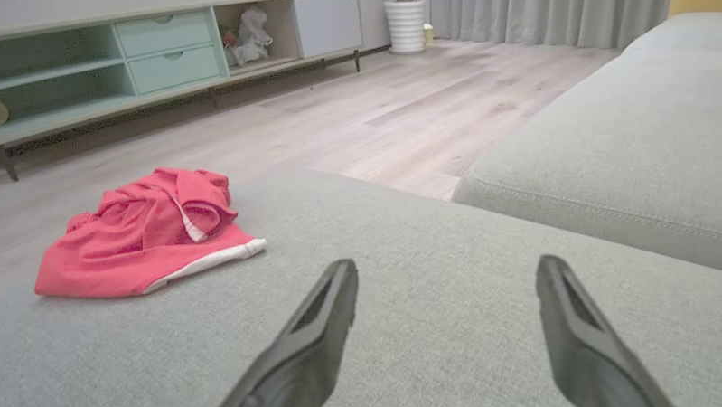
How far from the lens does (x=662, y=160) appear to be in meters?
0.557

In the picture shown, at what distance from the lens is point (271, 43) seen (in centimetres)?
280.8

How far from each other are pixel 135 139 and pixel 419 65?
185.4 cm

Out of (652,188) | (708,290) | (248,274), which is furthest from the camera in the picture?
(652,188)

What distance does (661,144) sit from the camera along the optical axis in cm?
59.1

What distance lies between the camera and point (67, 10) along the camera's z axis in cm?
221.6

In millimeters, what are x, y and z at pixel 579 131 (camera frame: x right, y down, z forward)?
(352, -118, 681)

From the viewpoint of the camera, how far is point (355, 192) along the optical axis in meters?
0.578

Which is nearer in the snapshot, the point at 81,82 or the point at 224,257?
the point at 224,257

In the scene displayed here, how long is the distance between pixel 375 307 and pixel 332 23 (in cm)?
273.9

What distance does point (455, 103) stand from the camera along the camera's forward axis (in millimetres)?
2257

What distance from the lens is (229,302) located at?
0.379 metres

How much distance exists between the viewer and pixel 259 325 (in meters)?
0.346

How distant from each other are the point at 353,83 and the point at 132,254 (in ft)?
8.213

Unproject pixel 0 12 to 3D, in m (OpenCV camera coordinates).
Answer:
(-1.436, -0.764, 2.050)

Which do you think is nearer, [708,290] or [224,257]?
[708,290]

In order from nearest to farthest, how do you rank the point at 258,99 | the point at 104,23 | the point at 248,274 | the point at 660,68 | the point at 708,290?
the point at 708,290 → the point at 248,274 → the point at 660,68 → the point at 104,23 → the point at 258,99

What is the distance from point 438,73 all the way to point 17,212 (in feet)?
7.258

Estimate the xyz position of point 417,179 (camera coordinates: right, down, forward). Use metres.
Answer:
(0.190, -0.079, 1.476)

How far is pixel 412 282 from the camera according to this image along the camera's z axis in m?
0.363

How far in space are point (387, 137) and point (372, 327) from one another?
5.231ft

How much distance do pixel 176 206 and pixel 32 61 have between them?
2078mm

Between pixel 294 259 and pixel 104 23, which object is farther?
pixel 104 23
